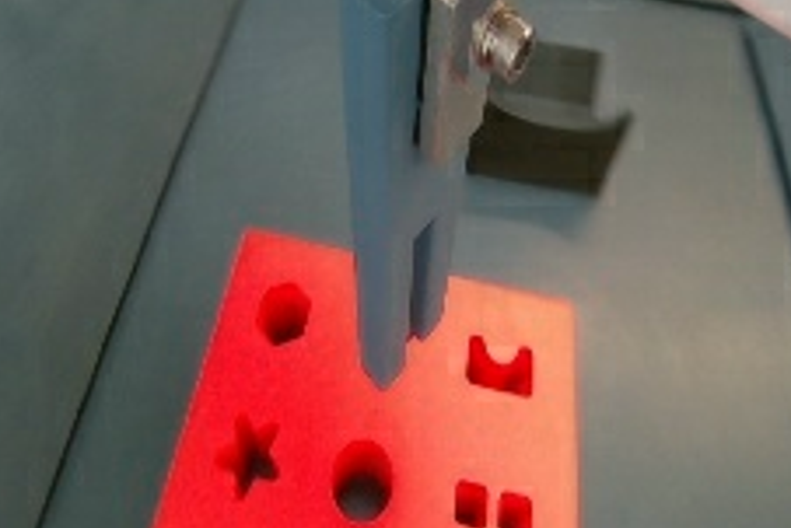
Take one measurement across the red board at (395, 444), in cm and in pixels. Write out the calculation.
Actual size ≈ 23.3 cm
Edge pixels: (180, 444), (575, 444)
Size in the image = 575 - 180 = 395 px
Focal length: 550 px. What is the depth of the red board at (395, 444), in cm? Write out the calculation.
Distance from the camera = focal length × actual size / size in the image = 550 × 23.3 / 395 = 32.4 cm
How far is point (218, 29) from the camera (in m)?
0.55
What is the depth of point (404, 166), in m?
0.15
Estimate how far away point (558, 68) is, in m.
0.51
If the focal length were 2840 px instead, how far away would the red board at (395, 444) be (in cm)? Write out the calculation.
Distance from the camera = focal length × actual size / size in the image = 2840 × 23.3 / 395 = 167.5 cm
